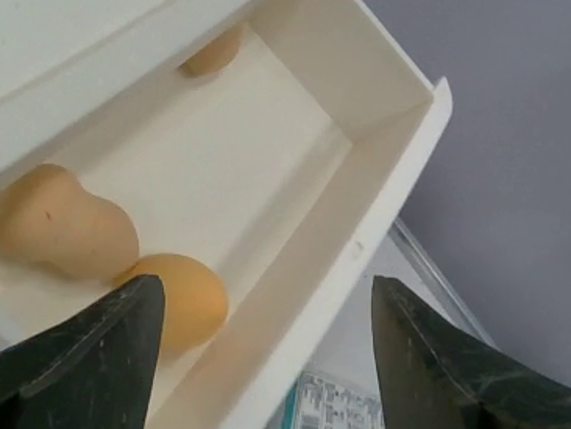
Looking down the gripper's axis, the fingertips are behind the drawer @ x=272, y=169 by 15.5 cm.
